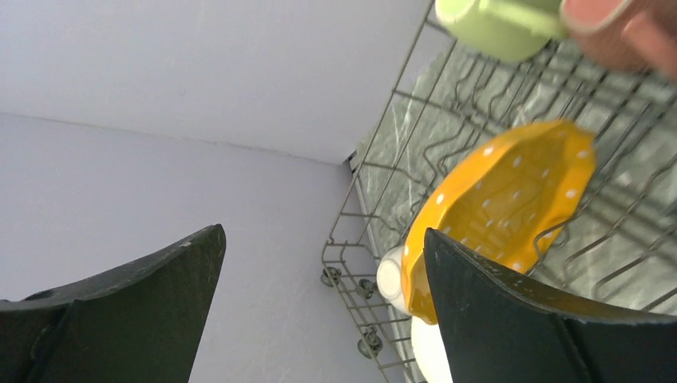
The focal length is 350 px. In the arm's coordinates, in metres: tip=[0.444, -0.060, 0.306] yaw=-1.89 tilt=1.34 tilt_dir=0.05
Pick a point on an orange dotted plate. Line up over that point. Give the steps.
Orange dotted plate: pixel (495, 199)
Where the gripper would land: (601, 260)
Error right in the image: about -0.020 m
Error up in the image: about 0.043 m
Image right, in the arm's axes = (cos(yaw), sin(yaw)) = (cos(-1.89), sin(-1.89)) = (-0.314, -0.949)
Image up, in the arm's axes = (-sin(yaw), cos(yaw)) = (0.949, -0.314)
Move = error right * image right + error up * image up = -0.020 * (-0.314, -0.949) + 0.043 * (0.949, -0.314) = (0.047, 0.005) m
New position = tip + move = (0.444, -0.060) + (0.047, 0.005) = (0.491, -0.055) m
Length of the move = sqrt(0.047^2 + 0.005^2) = 0.047 m
Lined up before the move (within 0.02 m)? 0.047 >= 0.02, so no
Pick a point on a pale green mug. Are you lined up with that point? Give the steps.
Pale green mug: pixel (499, 24)
Where the gripper would land: (601, 260)
Error right in the image: about -0.015 m
Error up in the image: about 0.211 m
Image right, in the arm's axes = (cos(yaw), sin(yaw)) = (cos(-1.89), sin(-1.89)) = (-0.314, -0.949)
Image up, in the arm's axes = (-sin(yaw), cos(yaw)) = (0.949, -0.314)
Move = error right * image right + error up * image up = -0.015 * (-0.314, -0.949) + 0.211 * (0.949, -0.314) = (0.205, -0.052) m
New position = tip + move = (0.444, -0.060) + (0.205, -0.052) = (0.649, -0.112) m
Length of the move = sqrt(0.205^2 + (-0.052)^2) = 0.211 m
Lined up (within 0.02 m)? 0.211 >= 0.02, so no
